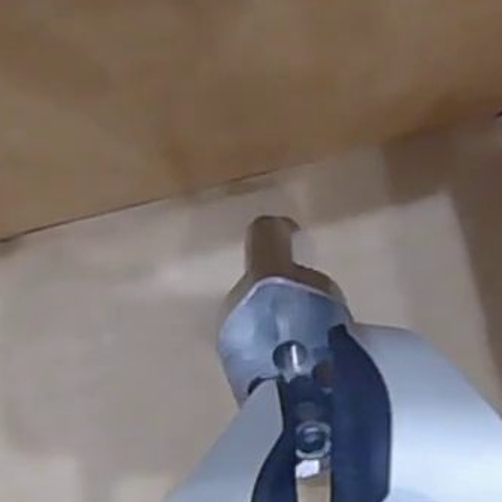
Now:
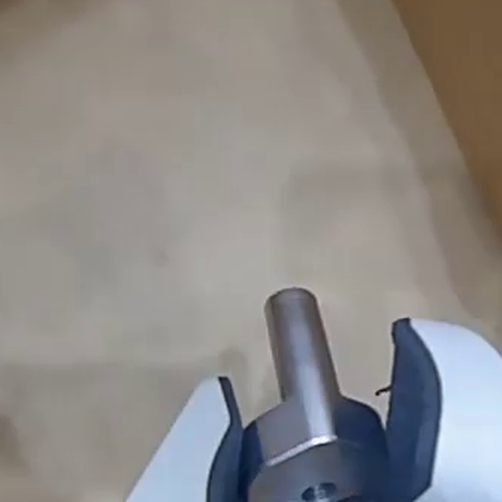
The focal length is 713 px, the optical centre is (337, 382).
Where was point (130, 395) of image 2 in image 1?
out of view
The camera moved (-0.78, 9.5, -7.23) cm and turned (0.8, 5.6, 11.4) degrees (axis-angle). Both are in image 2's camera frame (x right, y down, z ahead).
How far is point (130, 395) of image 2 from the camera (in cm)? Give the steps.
Same point in image 1: out of view, so can't triangulate
Estimated depth ≈ 22.9 cm
